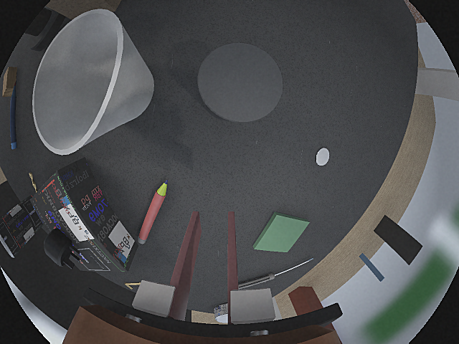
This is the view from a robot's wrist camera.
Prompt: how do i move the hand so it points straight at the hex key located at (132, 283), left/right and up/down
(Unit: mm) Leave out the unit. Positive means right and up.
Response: (-178, -210)

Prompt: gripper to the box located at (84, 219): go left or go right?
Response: left

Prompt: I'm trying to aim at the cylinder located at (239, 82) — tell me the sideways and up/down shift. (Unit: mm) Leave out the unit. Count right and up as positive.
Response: (14, 79)

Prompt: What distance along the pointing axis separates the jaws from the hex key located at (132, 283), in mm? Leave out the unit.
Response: 37

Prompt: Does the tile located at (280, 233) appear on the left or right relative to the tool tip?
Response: right

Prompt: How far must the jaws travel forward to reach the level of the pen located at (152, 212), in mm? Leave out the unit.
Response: 42

